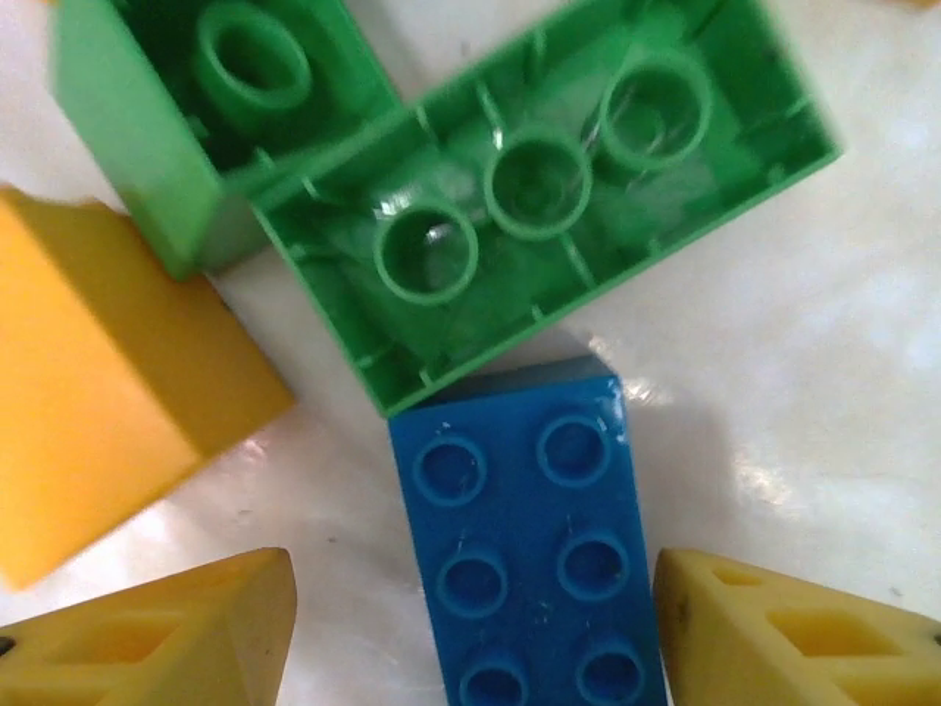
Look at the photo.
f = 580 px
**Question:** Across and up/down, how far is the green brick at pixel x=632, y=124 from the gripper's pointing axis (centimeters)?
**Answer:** It's 2.3 cm right and 6.7 cm up in the gripper's frame.

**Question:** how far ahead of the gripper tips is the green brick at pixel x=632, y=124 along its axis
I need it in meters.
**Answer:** Approximately 0.022 m.

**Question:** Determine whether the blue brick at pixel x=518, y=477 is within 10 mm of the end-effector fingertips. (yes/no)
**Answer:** No.

